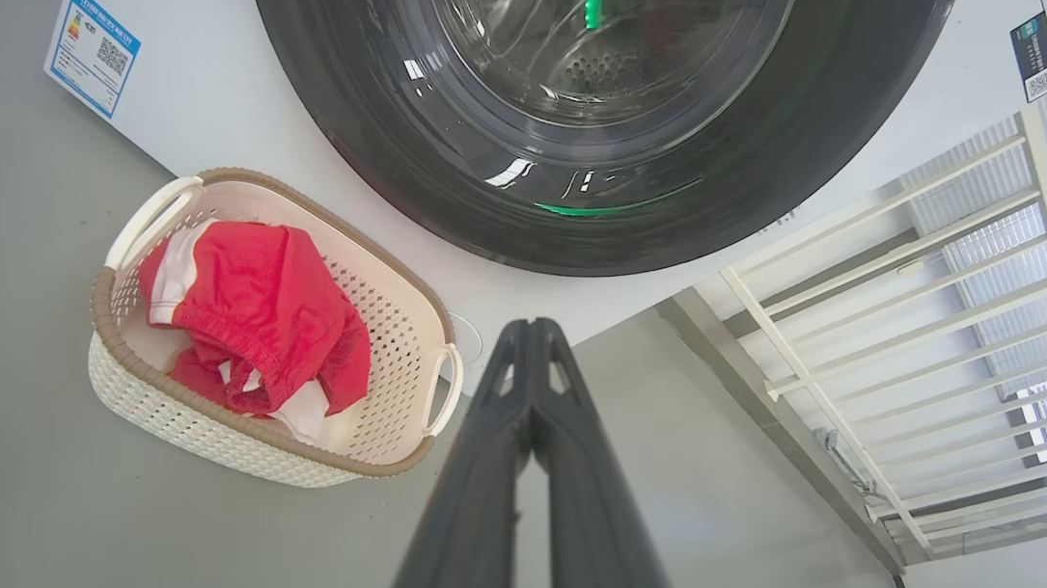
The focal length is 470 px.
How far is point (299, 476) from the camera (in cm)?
39.1
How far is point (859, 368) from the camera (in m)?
1.621
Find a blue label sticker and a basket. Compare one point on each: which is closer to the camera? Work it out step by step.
Blue label sticker: pixel (98, 46), depth ≈ 41.2 cm
Basket: pixel (377, 437), depth ≈ 47.1 cm
Comparison: 41.2 < 47.1
Closer to the camera: blue label sticker
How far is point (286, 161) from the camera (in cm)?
45.8
